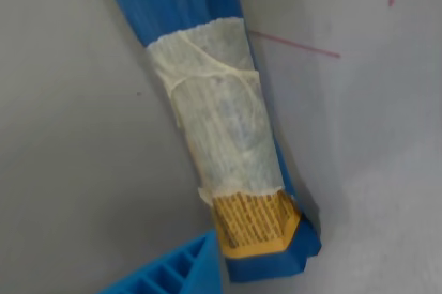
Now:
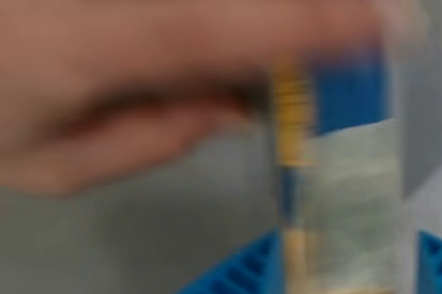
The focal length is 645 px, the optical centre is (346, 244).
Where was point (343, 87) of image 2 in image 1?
moved
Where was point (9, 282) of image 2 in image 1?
[32, 258]
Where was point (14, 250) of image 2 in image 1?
[37, 228]
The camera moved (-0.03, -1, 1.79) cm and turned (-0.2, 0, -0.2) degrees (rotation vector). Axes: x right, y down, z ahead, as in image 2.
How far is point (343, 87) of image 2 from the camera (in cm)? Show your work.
Same point in image 1: it moved, so can't triangulate
Estimated depth ≈ 15.7 cm
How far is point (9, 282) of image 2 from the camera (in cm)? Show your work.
Same point in image 1: (32, 258)
Lens distortion: small
Corrected for the turn = (32, 258) rotated by (0.2, 0, 0.2) degrees = (32, 255)
Shift in y = 255 − 282 = -27 px
Pixels from centre = 255 − 244 = 11 px
Depth = (focal length × move down − pixels from centre × move ahead) ÷ shift = (645 × (-1) − 11 × 1.79) ÷ (-27) = (-645 − 19.69) ÷ (-27) = -664.69 ÷ (-27) = 24.6 cm
